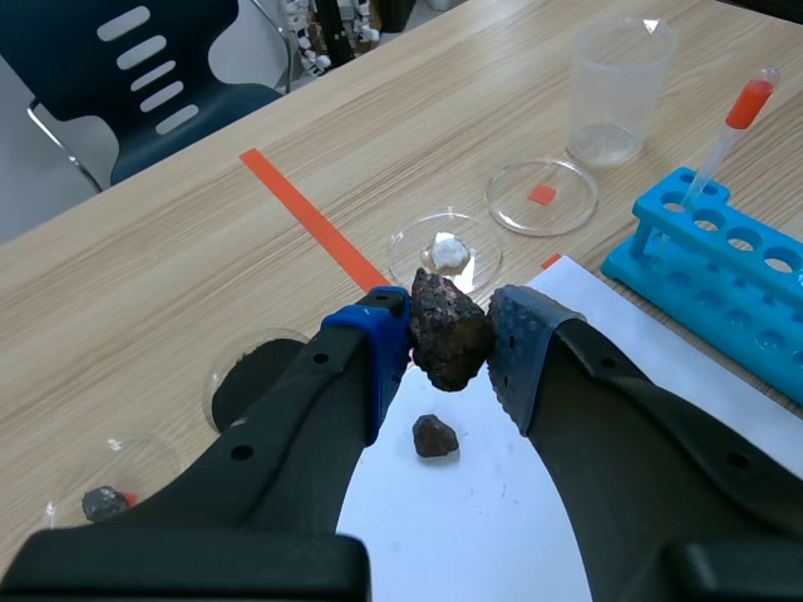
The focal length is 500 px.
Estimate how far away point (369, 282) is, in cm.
39.5
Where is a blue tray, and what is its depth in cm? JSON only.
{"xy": [740, 304], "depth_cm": 32.2}
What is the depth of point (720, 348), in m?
0.317
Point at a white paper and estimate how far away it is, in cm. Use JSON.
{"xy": [472, 527], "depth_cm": 28.1}
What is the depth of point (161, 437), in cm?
34.0
